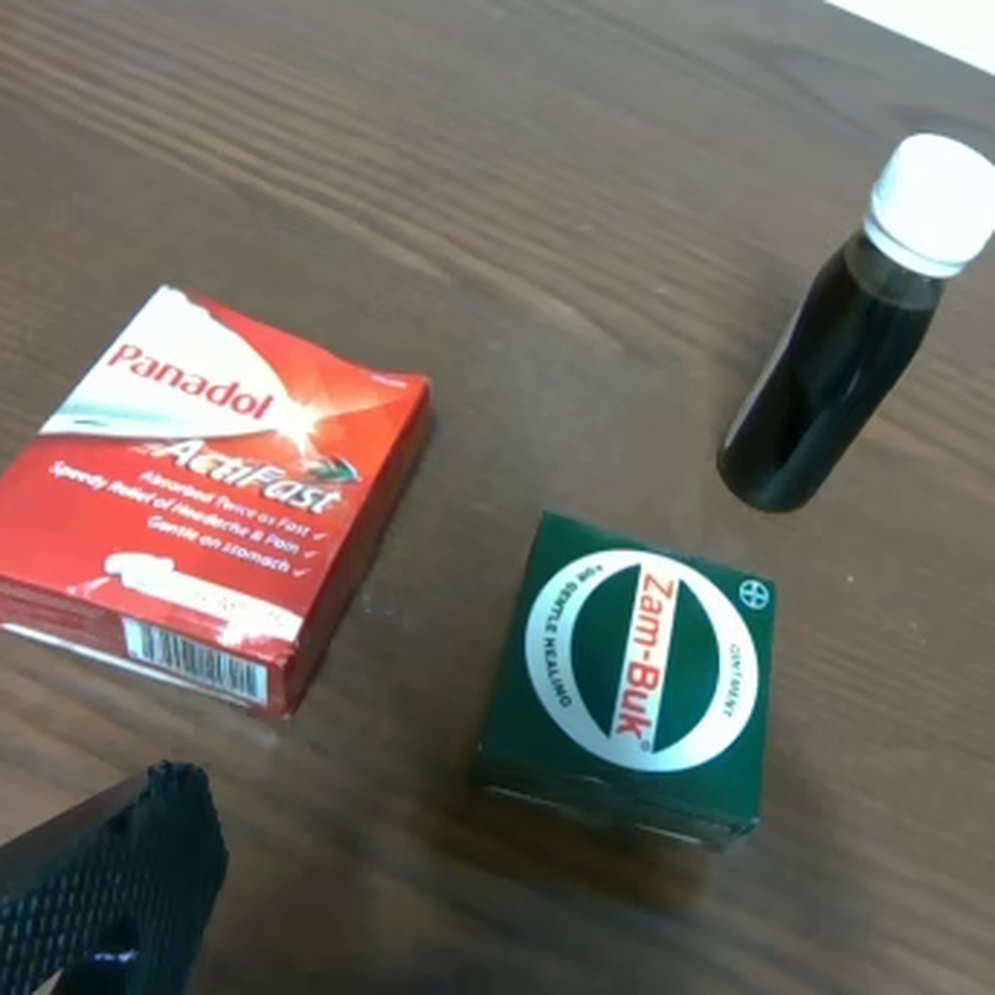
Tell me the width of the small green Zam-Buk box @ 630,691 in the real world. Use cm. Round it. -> 6 centimetres
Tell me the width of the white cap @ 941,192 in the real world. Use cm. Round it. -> 3 centimetres
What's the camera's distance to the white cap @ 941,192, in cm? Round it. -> 22 centimetres
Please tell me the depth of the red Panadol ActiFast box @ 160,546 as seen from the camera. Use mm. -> 194 millimetres
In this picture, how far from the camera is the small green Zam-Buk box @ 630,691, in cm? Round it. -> 21 centimetres
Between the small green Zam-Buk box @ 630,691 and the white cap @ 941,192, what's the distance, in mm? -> 135 millimetres
